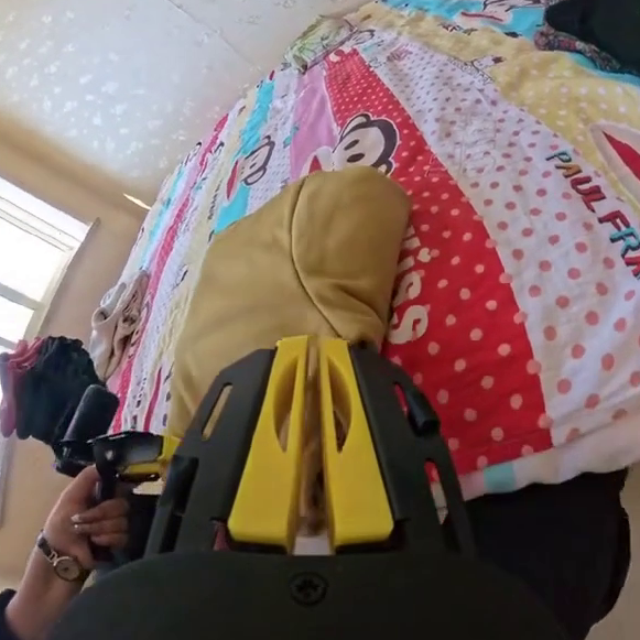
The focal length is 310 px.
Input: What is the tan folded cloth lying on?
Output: A colorful patterned bedspread
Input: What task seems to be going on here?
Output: Folding clothes
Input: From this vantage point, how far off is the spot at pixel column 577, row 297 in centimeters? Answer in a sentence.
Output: That's 14.3 cm.
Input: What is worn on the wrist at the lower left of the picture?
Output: A watch
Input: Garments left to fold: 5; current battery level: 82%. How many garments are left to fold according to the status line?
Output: There are 5 garments left to fold.
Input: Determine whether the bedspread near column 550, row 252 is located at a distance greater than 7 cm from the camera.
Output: yes
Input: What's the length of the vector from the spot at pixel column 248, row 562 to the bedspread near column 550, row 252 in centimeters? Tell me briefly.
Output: Somewhere around 22.2 cm.
